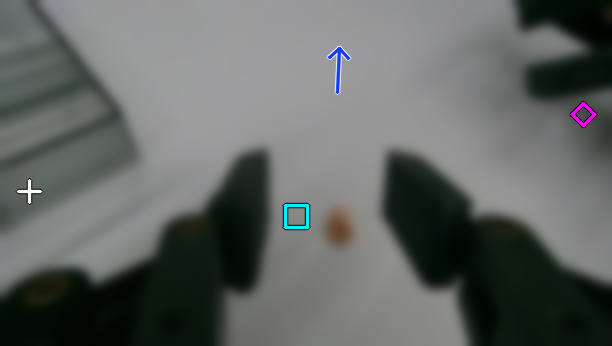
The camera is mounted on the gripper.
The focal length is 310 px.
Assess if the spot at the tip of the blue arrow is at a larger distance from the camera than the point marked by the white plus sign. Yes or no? yes
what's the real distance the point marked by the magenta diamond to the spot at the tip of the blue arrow 215 mm
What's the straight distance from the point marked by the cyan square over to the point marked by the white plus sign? 115 mm
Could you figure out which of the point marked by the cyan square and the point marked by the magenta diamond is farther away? the point marked by the magenta diamond
